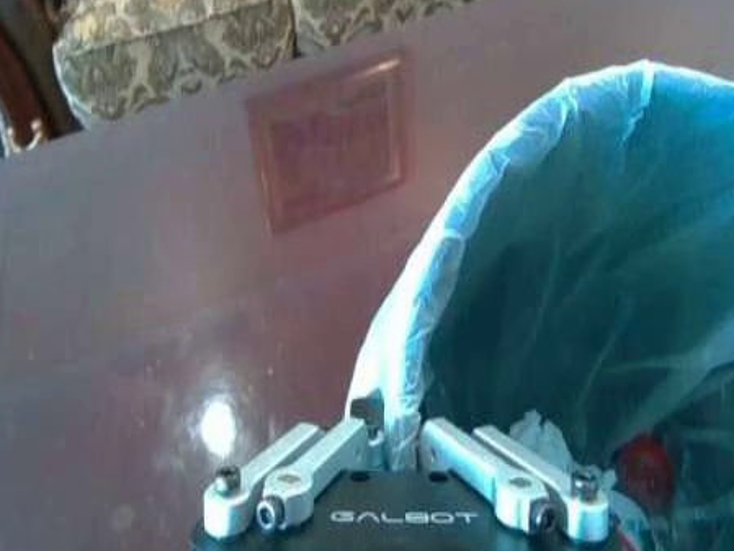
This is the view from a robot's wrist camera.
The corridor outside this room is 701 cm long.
What is the distance between the camera and the spot at (x=669, y=169) in metres? Digits only.
Answer:
0.27
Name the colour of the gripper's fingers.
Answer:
The gripper's fingers are silvery white.
Is the distance from the camera to the spot at (x=115, y=195) greater than the distance to the spot at (x=80, y=362)?
Answer:
Yes.
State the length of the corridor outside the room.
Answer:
701 cm
From the camera, how far is the spot at (x=210, y=249) in metres? Digits only.
Answer:
0.67
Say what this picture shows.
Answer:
A robot gripper is at the rim of a lined bin, with a shiny reddish-brown surface beside it and patterned upholstery in the background.
Estimate the camera's range to the square inlay seen at (x=327, y=141). Answer in metres. Digits only.
Answer:
0.77
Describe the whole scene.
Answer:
A gripper with pale fingers and a dark body reaches in from the bottom edge, next to a bin lined with a thin, bluish plastic bag that holds something white and crumpled and something red. To the left is a glossy reddish-brown surface with a framed square shape on it and a bright spot of glare. Patterned upholstered furniture can be seen at the top left.
